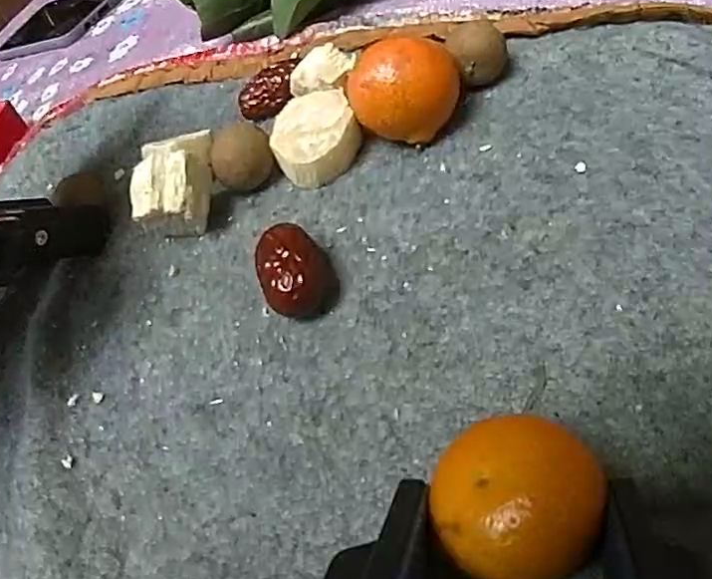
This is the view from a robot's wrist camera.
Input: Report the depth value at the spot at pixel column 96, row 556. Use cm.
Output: 14.8 centimeters
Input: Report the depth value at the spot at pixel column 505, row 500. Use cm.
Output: 9.5 centimeters
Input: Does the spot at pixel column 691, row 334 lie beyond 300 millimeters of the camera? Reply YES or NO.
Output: NO
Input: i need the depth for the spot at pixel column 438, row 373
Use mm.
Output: 146 millimeters
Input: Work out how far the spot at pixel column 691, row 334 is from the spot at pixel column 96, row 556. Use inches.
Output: 6.5 inches
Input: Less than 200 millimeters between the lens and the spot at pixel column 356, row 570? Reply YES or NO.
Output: YES
